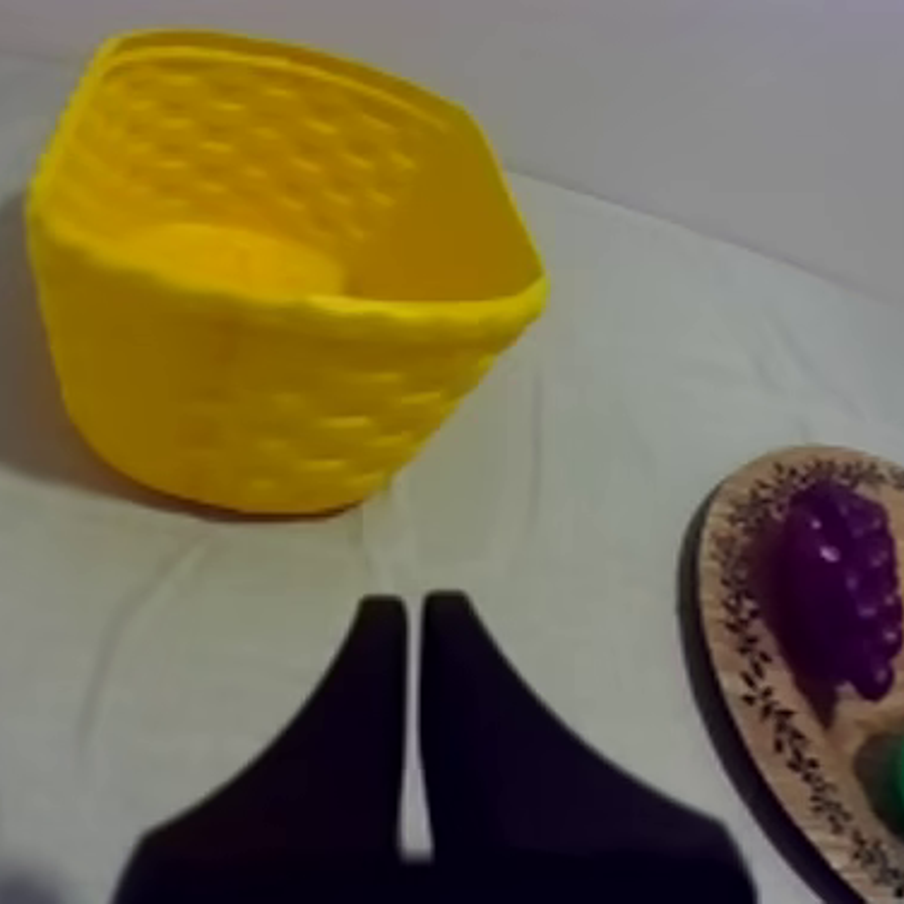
Check whether the width of the yellow basket is under 9 inches. Write 1 for yes and 0 for no.
1
